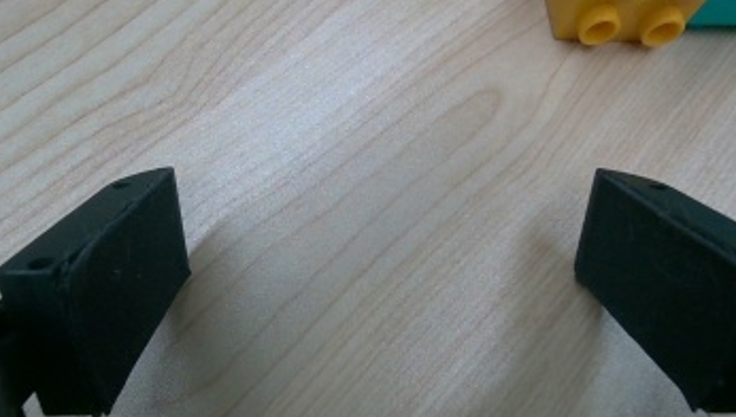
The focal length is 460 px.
(1) Could you check which is nearer to the camera, the spot at x=345, y=190 or the spot at x=637, y=205?
Solution: the spot at x=637, y=205
(2) how much behind the spot at x=224, y=311 is the spot at x=422, y=20
Solution: around 3 centimeters
(3) Is the spot at x=526, y=92 or the spot at x=113, y=369 the nearer one?
Solution: the spot at x=113, y=369
